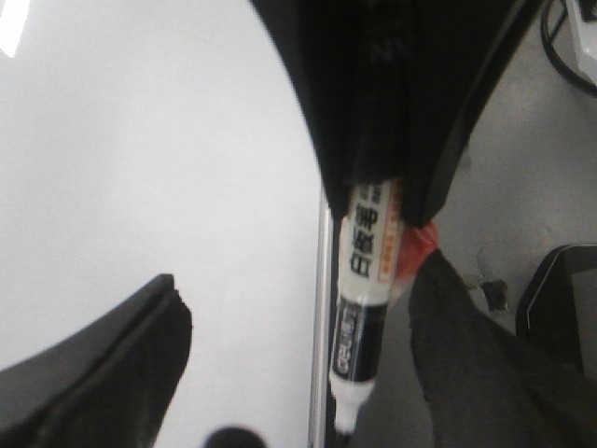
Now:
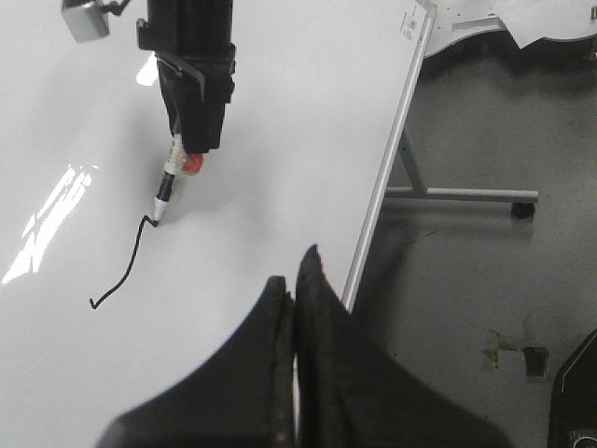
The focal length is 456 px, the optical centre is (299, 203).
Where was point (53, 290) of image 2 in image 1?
out of view
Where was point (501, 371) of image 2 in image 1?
hidden
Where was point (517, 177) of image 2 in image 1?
hidden
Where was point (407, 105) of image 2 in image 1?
hidden
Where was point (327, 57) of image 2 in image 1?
[228, 39]
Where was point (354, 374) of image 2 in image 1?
on the gripper
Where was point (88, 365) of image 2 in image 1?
out of view
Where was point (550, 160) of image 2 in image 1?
hidden
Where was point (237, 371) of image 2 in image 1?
on the gripper
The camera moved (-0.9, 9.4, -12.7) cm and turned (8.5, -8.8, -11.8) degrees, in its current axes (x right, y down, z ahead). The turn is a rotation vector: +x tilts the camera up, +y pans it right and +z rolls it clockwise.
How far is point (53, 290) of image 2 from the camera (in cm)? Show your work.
Match in image 1: out of view, so can't triangulate
Depth by eye ≈ 37.9 cm
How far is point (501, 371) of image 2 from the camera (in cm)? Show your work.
Match in image 1: hidden, so can't triangulate
Depth by eye ≈ 105.2 cm
